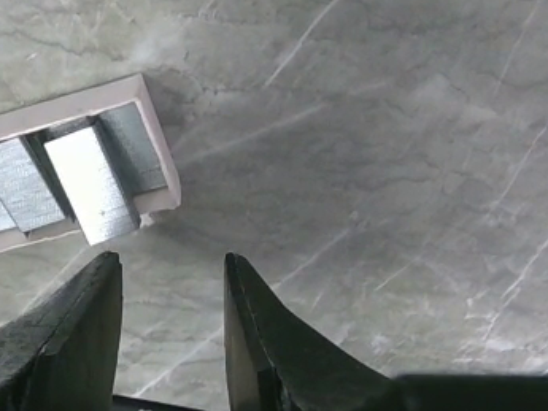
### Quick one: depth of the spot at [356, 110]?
From the viewpoint of this photo, the spot at [356, 110] is 15.5 centimeters away.

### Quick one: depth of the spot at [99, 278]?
From the viewpoint of this photo, the spot at [99, 278] is 11.8 centimeters away.

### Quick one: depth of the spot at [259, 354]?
From the viewpoint of this photo, the spot at [259, 354] is 8.6 centimeters away.

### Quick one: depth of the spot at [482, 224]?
From the viewpoint of this photo, the spot at [482, 224] is 18.4 centimeters away.

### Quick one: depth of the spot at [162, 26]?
From the viewpoint of this photo, the spot at [162, 26] is 13.4 centimeters away.

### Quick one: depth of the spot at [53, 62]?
From the viewpoint of this photo, the spot at [53, 62] is 13.5 centimeters away.

